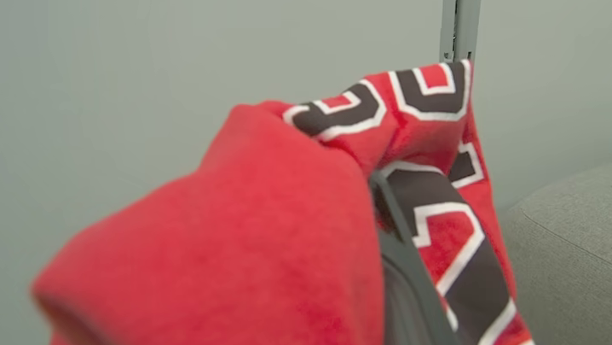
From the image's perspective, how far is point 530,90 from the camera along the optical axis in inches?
32.21

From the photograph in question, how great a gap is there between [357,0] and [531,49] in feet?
1.311

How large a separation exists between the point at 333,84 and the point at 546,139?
552 millimetres

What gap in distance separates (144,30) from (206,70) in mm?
89

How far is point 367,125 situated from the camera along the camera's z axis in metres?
0.090

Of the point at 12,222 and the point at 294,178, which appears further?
the point at 12,222

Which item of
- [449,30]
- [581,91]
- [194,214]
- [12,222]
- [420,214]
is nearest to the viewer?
[194,214]

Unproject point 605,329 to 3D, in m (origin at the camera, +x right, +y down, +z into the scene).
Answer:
(0.314, 0.165, 0.414)

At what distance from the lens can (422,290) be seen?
7.1cm

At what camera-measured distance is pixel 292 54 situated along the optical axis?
23.96 inches

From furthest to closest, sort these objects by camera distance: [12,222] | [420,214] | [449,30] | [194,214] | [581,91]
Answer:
[581,91]
[449,30]
[12,222]
[420,214]
[194,214]

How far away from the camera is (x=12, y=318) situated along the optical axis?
23.20 inches

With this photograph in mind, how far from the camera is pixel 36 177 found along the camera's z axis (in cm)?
53.9

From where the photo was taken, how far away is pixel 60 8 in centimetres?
48.2

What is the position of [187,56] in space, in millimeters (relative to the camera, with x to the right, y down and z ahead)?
(-154, -152, 555)

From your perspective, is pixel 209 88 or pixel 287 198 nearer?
pixel 287 198

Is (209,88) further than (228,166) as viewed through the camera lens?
Yes

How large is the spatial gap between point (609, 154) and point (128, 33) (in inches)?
43.63

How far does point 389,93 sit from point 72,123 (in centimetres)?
53.3

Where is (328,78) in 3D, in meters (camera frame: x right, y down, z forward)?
(0.037, -0.146, 0.644)

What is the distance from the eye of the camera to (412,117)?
98 mm

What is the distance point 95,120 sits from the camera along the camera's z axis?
0.541 meters

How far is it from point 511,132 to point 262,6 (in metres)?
0.578
